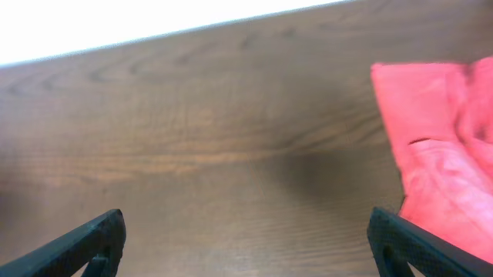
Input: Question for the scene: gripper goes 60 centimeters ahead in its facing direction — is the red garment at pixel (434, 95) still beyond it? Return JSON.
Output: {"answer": false}
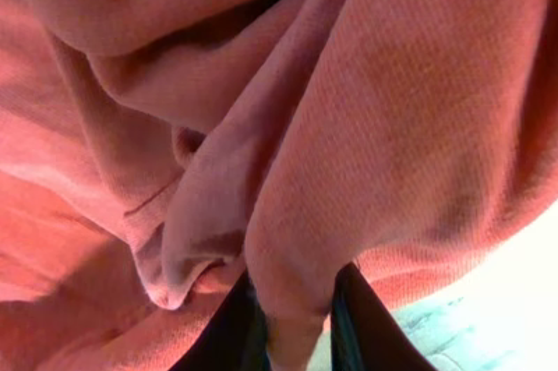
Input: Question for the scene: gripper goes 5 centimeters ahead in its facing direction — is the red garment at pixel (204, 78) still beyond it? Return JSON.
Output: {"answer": false}
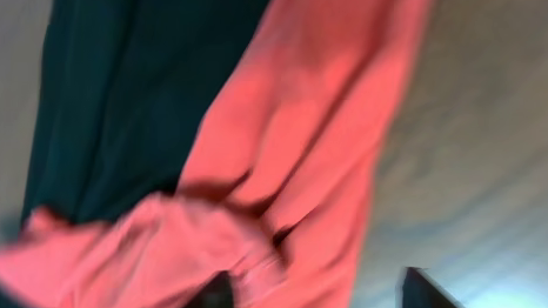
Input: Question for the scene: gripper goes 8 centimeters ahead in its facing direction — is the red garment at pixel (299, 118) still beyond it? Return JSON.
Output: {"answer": true}
